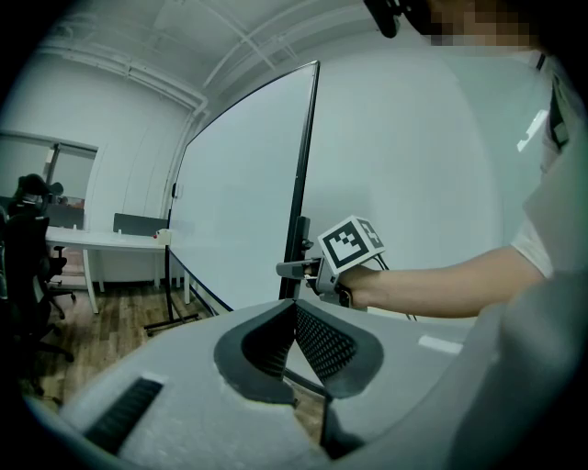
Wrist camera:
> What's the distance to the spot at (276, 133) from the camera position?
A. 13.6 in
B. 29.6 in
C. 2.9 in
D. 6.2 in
A.
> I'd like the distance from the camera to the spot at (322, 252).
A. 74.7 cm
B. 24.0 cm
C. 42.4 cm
A.
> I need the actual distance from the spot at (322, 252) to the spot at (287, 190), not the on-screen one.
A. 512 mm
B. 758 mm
A.
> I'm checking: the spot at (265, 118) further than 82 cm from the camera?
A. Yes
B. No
B.
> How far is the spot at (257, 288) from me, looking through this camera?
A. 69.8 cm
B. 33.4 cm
B.
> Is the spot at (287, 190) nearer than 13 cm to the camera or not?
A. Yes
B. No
B.
